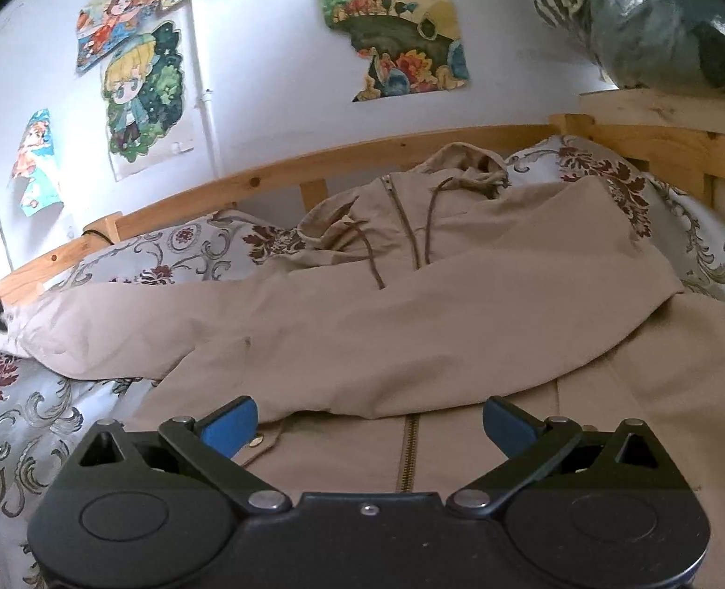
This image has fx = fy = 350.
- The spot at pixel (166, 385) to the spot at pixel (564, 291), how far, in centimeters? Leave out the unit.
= 41.7
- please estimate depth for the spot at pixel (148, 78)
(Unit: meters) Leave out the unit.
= 0.594
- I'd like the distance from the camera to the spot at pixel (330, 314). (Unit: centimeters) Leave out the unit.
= 39.9
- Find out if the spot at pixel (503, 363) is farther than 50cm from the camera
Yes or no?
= no
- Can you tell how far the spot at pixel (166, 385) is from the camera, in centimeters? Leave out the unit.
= 31.8
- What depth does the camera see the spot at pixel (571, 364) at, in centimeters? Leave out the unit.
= 23.4
